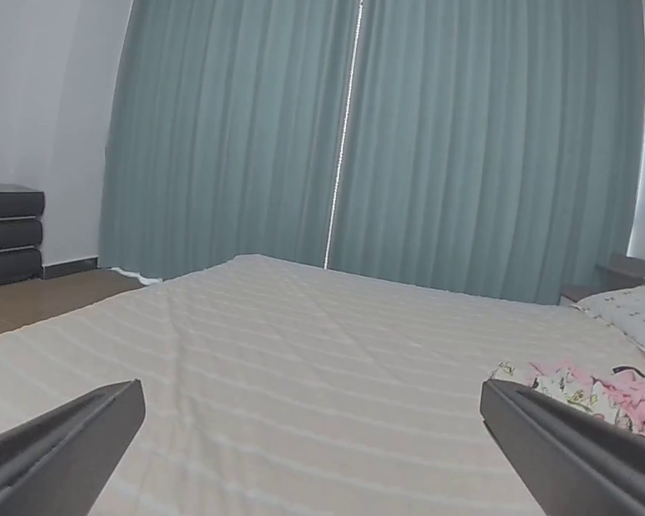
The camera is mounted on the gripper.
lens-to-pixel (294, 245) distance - 2.10 metres.
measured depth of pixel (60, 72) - 1.72 metres.
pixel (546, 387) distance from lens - 0.64 metres.
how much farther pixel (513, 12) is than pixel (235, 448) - 1.13 metres.
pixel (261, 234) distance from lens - 2.12 metres.
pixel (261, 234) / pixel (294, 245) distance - 0.20 metres.
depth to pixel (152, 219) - 2.25 metres.
